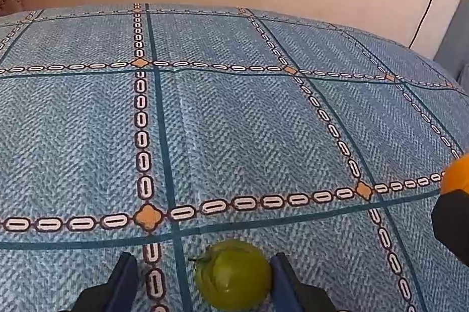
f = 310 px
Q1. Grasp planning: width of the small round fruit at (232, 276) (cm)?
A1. 2.9

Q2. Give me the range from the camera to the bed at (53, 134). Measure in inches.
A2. 6.3

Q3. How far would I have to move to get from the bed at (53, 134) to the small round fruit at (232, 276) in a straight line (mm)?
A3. 125

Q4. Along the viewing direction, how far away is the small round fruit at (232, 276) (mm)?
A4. 107

